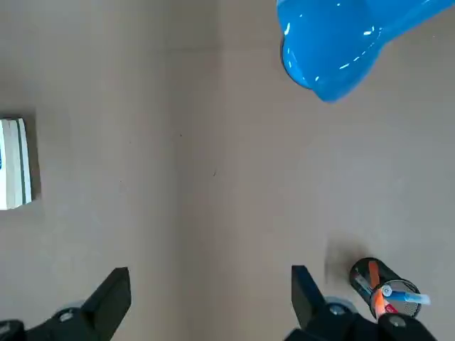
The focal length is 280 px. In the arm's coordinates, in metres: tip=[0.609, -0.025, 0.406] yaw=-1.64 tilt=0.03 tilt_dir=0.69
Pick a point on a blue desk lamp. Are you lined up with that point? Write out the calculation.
Blue desk lamp: pixel (334, 39)
Going straight down, the gripper lands at: (228, 180)
Offset right in the image ≈ 0.094 m
Offset up in the image ≈ 0.155 m
Image right, in the arm's axes = (cos(yaw), sin(yaw)) = (cos(-1.64), sin(-1.64)) = (-0.069, -0.998)
Image up, in the arm's axes = (-sin(yaw), cos(yaw)) = (0.998, -0.069)
Move = offset right * image right + offset up * image up = 0.094 * (-0.069, -0.998) + 0.155 * (0.998, -0.069) = (0.148, -0.105) m
Goal = tip + move = (0.609, -0.025) + (0.148, -0.105) = (0.757, -0.130) m
Length of the move = sqrt(0.148^2 + (-0.105)^2) = 0.181 m
Lined up (within 0.02 m)? 0.181 >= 0.02, so no
